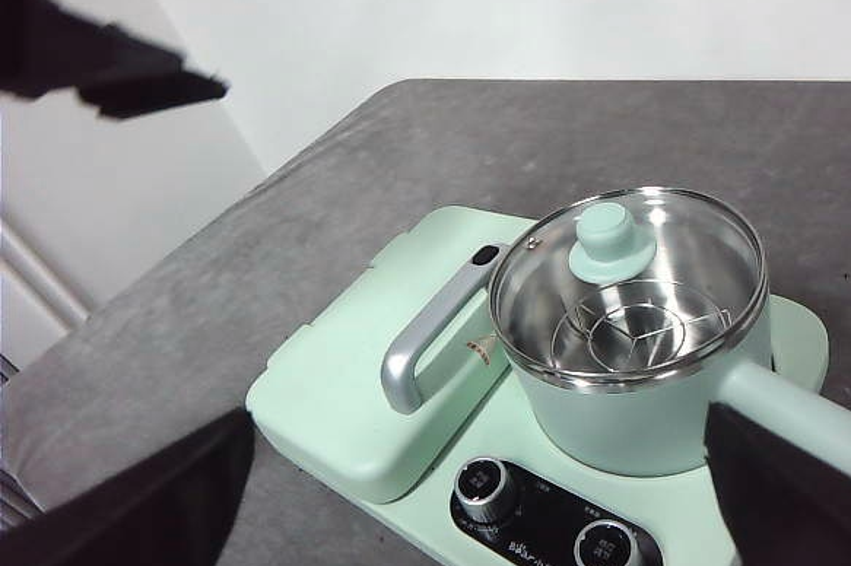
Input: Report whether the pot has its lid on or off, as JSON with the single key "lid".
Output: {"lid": "on"}
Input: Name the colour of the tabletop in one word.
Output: Grey
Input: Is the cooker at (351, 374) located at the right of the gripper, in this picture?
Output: Nope.
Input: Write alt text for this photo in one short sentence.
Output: A mint-green countertop cooking appliance with a lidded pot sits on a grey table, with dark gripper parts at the edges of the view.
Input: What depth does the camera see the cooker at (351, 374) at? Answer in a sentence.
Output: The distance from the camera to the cooker at (351, 374) comes out to 477 mm.
